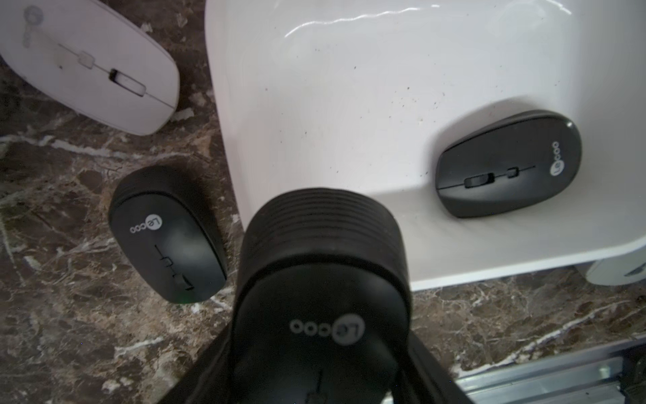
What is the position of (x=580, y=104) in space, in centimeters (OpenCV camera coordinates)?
(20.0, -6.8, 17.1)

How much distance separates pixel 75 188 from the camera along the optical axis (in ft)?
0.537

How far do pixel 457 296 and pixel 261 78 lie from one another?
9.09 inches

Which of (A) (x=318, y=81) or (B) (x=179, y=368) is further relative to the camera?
(B) (x=179, y=368)

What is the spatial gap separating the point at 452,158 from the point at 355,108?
0.242 feet

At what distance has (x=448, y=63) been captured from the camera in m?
0.158

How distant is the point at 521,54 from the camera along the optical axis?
160mm

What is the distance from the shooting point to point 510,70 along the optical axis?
0.529ft

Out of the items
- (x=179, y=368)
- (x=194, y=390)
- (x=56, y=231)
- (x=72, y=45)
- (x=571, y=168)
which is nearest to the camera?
(x=194, y=390)

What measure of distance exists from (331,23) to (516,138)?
5.47 inches

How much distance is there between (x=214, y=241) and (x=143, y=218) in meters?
0.044

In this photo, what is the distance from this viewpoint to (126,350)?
19.3cm

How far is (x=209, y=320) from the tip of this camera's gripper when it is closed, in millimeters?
139

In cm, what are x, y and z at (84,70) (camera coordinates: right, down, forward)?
(-12.8, -6.8, 12.5)

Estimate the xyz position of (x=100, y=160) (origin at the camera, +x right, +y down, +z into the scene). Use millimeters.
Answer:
(-153, -27, 161)

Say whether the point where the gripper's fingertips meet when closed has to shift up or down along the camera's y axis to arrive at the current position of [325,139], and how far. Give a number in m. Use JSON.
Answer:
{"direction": "up", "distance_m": 0.092}

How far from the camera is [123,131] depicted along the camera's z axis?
14.2cm

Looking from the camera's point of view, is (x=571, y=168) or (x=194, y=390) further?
(x=571, y=168)

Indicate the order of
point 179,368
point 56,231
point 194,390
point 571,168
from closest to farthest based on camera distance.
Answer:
point 194,390, point 571,168, point 56,231, point 179,368

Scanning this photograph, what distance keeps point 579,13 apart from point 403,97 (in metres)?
0.133

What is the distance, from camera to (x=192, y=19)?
14.6 centimetres

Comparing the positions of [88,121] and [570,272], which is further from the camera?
[570,272]

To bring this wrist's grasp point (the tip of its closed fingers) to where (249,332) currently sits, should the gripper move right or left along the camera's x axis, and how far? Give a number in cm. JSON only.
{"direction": "left", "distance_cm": 1.8}

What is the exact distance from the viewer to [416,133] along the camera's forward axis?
0.544 ft

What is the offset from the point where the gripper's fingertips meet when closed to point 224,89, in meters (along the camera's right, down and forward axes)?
(-0.039, -0.095, 0.001)

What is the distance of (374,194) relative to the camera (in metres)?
0.174

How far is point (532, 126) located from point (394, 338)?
16.2 centimetres
